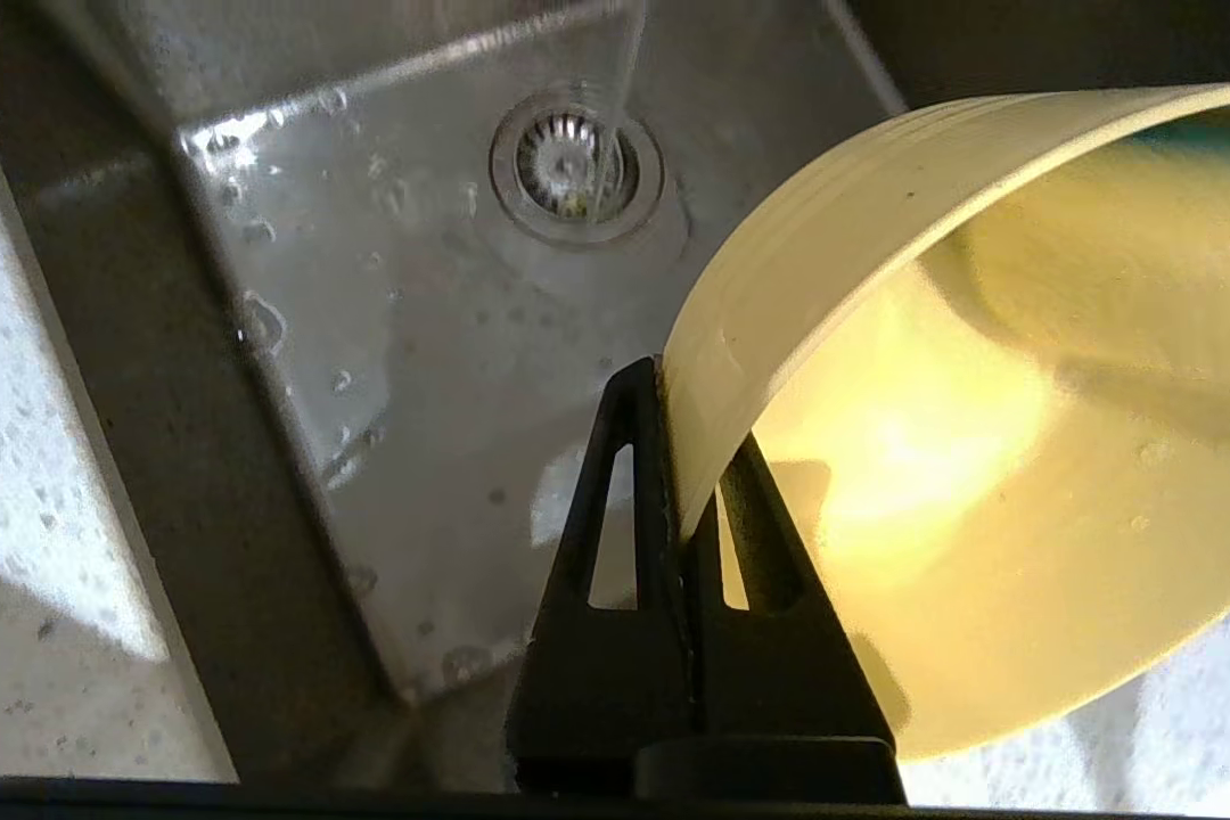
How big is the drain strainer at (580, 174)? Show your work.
Physical size ≈ 12.0 cm
Edge pixels: (503, 120), (644, 219)
Size in the image = √((644 - 503)² + (219 - 120)²) = 172 px
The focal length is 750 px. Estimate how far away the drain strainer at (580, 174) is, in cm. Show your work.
Distance = focal length × physical size / size in the image = 750 × 12.0 / 172 = 52.3 cm
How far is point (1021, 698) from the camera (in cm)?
14.9
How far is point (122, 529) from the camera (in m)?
0.226
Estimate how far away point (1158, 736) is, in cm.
25.5
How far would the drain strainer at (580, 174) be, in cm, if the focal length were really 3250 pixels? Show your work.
Distance = focal length × physical size / size in the image = 3250 × 12.0 / 172 = 226.7 cm
